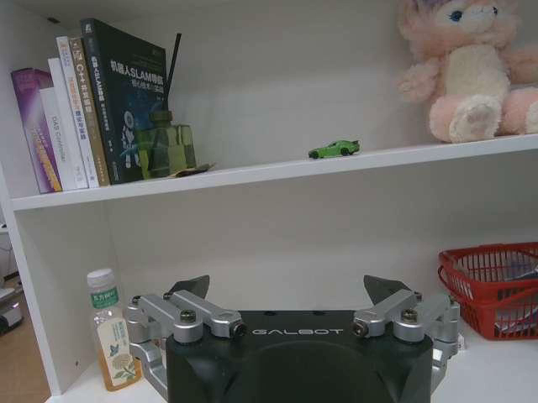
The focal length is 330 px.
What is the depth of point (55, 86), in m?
0.53
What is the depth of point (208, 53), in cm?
67.4
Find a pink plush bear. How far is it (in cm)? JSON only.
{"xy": [471, 68], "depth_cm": 51.7}
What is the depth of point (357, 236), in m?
0.71
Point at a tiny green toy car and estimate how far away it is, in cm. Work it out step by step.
Pixel: (334, 150)
Edges: (309, 152), (359, 145)
Size in the image = √((359 - 309)² + (152 - 145)²) = 50 px
Physical size ≈ 8.1 cm
Distance from the camera = focal length · physical size / size in the image = 330 · 8.1 / 50 = 53.5 cm
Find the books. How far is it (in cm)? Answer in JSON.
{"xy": [85, 104], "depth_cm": 52.7}
